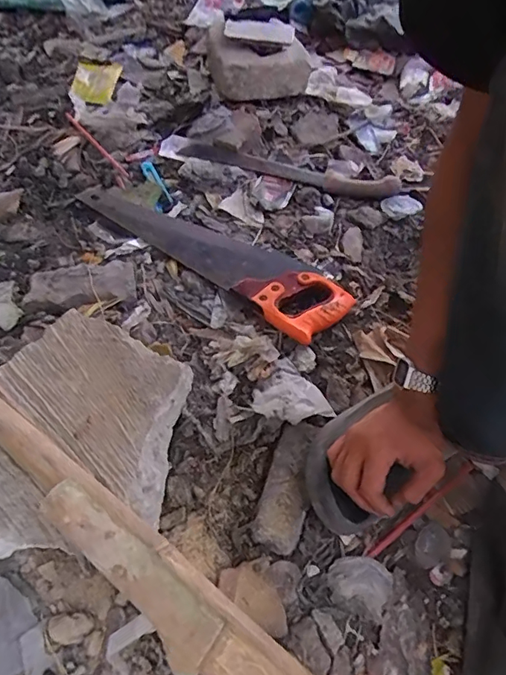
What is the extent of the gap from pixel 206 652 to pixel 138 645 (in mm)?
195

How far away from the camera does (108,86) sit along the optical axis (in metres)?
1.051

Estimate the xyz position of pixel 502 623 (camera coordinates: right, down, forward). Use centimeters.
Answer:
(24.7, 28.4, 46.9)

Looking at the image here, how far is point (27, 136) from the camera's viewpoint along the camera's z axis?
958 mm

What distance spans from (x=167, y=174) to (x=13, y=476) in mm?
596

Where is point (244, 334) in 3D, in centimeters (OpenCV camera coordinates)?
(-1.3, -0.4, 69.2)

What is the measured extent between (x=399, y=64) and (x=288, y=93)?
0.287m

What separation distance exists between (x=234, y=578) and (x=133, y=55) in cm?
109.2

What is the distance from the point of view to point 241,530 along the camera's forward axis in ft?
1.843

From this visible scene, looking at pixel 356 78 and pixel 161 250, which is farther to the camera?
pixel 356 78

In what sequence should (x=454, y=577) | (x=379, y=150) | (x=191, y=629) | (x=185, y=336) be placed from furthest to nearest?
(x=379, y=150)
(x=185, y=336)
(x=454, y=577)
(x=191, y=629)

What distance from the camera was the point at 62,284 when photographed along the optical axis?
73.2cm

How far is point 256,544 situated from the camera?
556mm

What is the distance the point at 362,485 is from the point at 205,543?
0.653 feet

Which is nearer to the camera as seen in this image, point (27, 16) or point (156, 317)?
point (156, 317)

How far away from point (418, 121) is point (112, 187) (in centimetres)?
61.1

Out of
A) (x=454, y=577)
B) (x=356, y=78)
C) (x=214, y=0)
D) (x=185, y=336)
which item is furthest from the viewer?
(x=214, y=0)

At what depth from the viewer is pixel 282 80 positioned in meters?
1.003

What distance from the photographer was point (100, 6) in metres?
1.177

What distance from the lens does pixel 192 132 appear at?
94.7 cm

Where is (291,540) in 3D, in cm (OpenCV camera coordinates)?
(4.4, 23.5, 55.4)

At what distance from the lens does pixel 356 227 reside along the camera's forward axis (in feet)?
2.669

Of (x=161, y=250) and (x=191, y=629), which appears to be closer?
(x=191, y=629)
